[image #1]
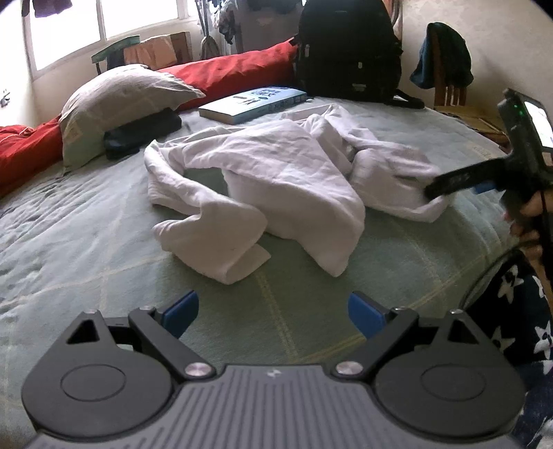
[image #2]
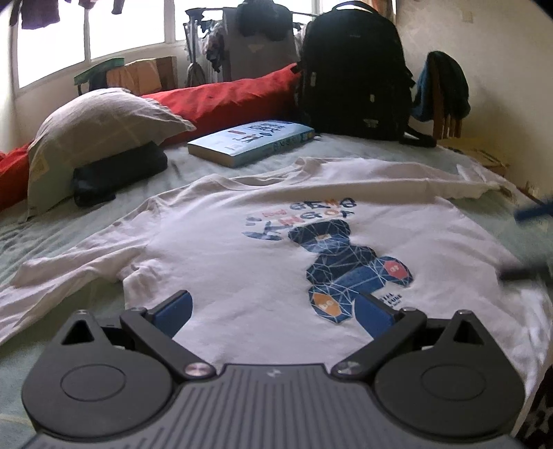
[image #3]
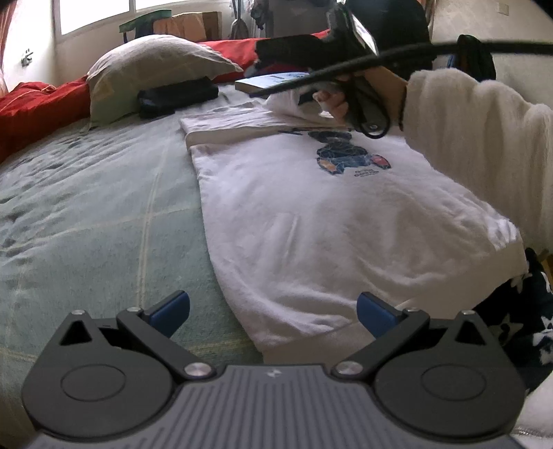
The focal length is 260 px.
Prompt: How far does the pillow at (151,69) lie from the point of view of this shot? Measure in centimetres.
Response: 53.6 cm

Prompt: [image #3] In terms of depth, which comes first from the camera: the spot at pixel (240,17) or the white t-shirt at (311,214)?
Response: The white t-shirt at (311,214)

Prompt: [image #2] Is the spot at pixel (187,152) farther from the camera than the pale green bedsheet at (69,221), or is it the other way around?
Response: The spot at pixel (187,152)

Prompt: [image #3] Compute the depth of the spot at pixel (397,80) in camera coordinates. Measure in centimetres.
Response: 22.5 cm

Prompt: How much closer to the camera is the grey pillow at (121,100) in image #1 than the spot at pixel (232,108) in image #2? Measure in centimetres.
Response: 14.6 cm

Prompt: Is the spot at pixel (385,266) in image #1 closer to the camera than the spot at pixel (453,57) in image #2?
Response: Yes

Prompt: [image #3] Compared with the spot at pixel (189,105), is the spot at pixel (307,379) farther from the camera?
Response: No

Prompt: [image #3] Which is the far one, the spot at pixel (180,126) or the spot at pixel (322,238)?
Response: The spot at pixel (180,126)

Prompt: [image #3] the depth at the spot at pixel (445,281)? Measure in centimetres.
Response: 18.7 cm

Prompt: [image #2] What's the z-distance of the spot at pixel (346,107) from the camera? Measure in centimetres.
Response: 63.6 cm

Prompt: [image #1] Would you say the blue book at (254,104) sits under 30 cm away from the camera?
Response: No

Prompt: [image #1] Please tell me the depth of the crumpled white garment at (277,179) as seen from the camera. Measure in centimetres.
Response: 22.0 cm

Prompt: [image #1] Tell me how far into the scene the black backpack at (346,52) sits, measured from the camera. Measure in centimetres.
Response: 62.8 cm

